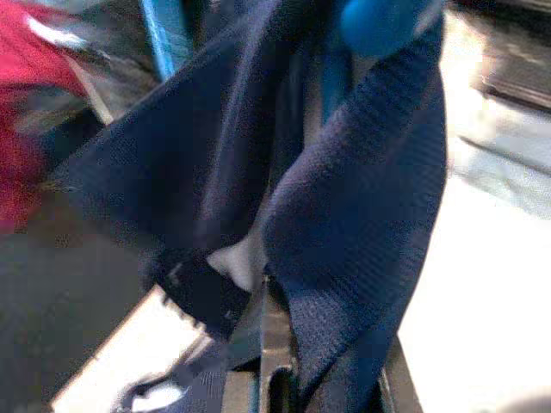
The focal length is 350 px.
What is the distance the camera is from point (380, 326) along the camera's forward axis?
0.062 metres

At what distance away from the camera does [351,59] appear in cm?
5.9

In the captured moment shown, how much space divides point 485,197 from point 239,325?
1157 millimetres

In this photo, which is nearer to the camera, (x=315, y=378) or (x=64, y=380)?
(x=315, y=378)

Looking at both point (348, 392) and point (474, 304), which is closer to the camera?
point (348, 392)

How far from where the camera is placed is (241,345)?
6.8cm

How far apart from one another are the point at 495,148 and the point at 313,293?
1181 mm

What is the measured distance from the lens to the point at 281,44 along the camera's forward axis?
69 mm

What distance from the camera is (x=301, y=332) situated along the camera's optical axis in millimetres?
64

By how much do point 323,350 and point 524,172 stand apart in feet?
3.942

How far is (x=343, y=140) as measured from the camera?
5.5 cm

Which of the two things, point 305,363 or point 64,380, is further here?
point 64,380

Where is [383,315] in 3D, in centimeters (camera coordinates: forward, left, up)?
(6.2, -1.9, -1.9)

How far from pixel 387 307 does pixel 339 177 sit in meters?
0.025

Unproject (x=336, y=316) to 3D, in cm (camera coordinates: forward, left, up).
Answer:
(6.1, -1.0, -1.9)

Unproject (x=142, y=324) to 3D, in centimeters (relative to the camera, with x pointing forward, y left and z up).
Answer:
(94.7, 37.1, -32.2)

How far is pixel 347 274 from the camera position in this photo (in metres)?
0.061

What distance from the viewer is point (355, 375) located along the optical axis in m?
0.061

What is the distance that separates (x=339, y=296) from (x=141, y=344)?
99.1 cm

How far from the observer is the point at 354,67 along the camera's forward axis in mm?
60
